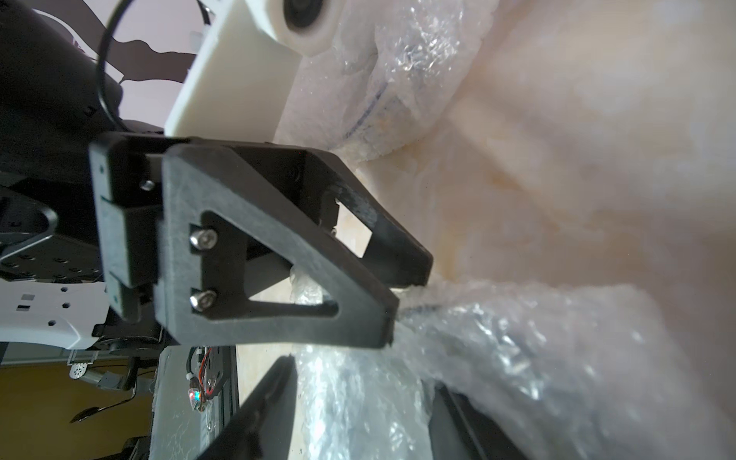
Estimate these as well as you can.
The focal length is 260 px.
1. distance from camera to pixel [668, 172]?
A: 3.9 inches B: 1.9 inches C: 8.0 inches
A
2. distance from camera to pixel [260, 215]?
A: 2.9 inches B: 0.9 inches C: 1.6 inches
A
3. distance from camera to pixel [202, 101]?
A: 0.9 inches B: 3.7 inches C: 1.8 inches D: 7.7 inches
B
4. distance from camera to pixel [602, 96]?
A: 1.1 inches B: 2.2 inches C: 4.6 inches
C
5. distance from camera to pixel [269, 323]?
A: 6.2 inches B: 3.3 inches
B
6. distance from camera to pixel [643, 170]?
A: 4.1 inches B: 13.1 inches C: 7.3 inches
A
7. How far from the camera would you say pixel [546, 207] is?
A: 4.9 inches B: 8.8 inches
A
